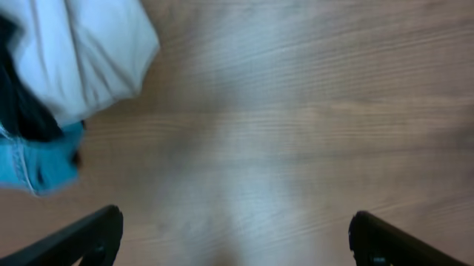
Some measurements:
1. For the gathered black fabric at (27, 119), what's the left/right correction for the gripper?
7.3 inches left
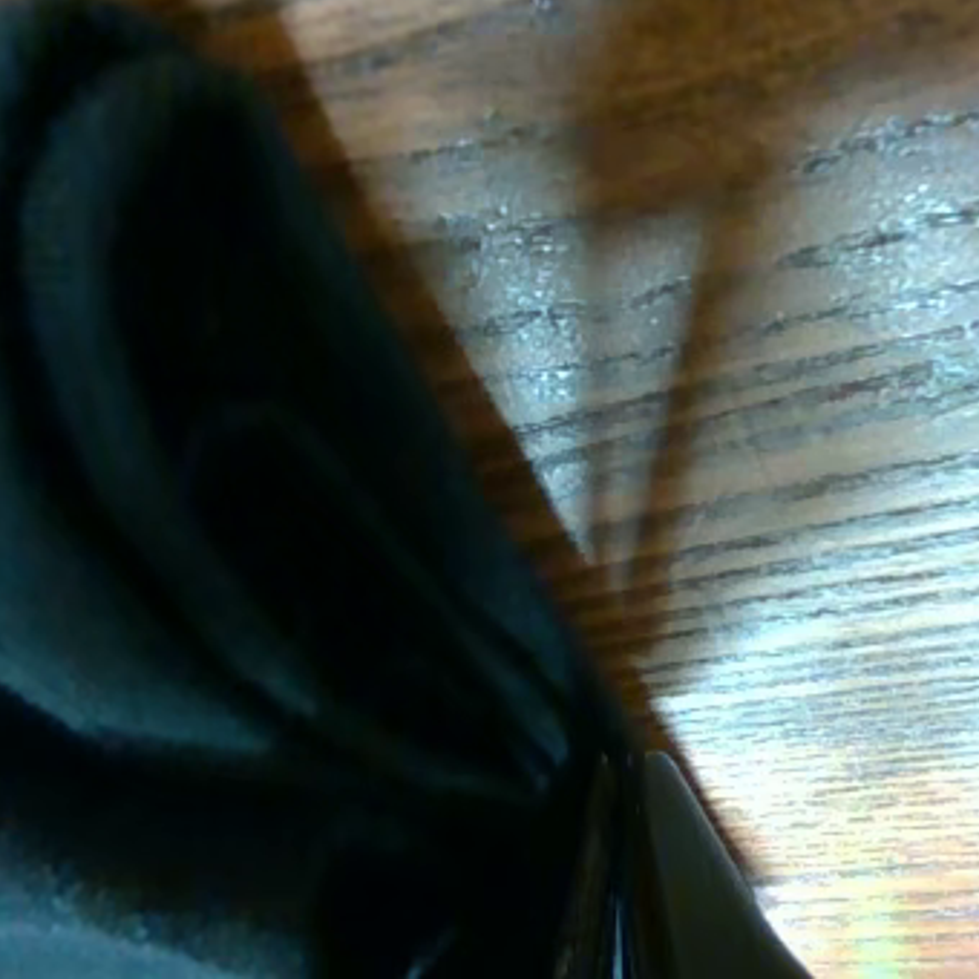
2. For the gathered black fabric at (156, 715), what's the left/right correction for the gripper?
1.5 inches left
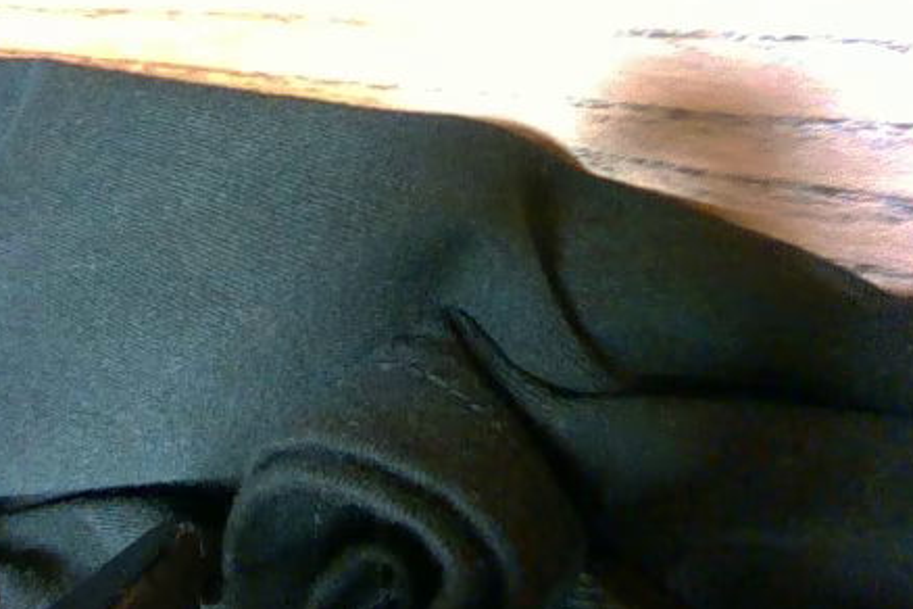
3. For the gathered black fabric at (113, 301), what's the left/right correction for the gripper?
1.6 inches left
